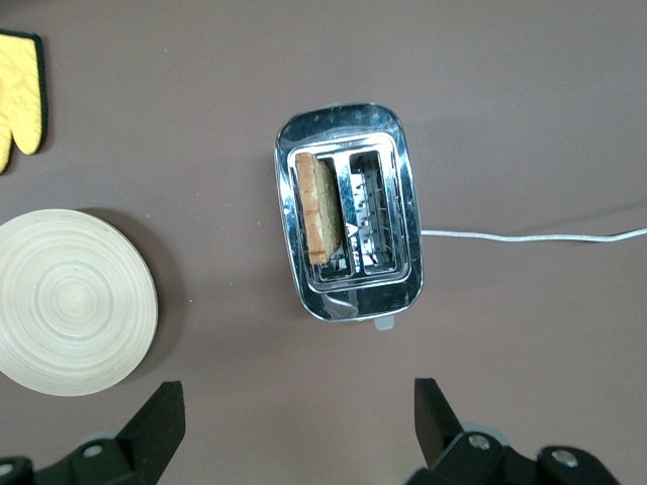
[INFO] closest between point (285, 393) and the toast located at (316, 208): The toast located at (316, 208).
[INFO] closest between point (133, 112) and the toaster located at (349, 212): The toaster located at (349, 212).
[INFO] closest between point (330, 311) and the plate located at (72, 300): Point (330, 311).
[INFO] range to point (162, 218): 63 cm.
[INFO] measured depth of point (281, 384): 66 cm.
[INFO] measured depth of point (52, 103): 62 cm.
